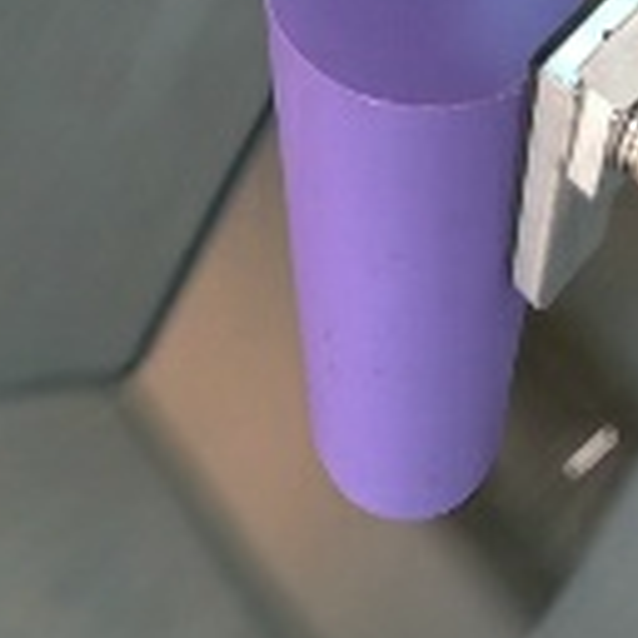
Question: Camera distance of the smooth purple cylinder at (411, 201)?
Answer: 116 mm

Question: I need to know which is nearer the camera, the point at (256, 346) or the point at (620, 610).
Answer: the point at (620, 610)

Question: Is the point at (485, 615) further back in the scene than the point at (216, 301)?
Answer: no

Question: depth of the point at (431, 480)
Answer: 168 mm

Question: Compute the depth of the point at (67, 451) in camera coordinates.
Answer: 547 mm

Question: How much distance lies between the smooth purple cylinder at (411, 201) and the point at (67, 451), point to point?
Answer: 475 mm

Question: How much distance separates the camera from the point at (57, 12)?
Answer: 487 mm

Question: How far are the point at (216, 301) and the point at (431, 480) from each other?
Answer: 383 mm

